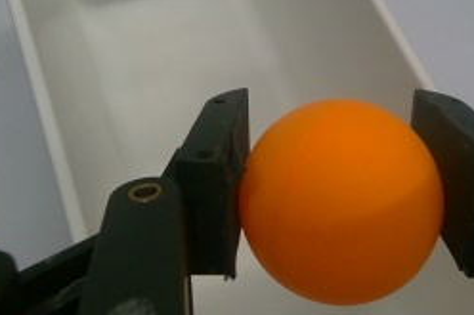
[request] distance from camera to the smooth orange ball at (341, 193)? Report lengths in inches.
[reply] 3.1 inches
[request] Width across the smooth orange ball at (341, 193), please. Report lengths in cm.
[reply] 4.2 centimeters
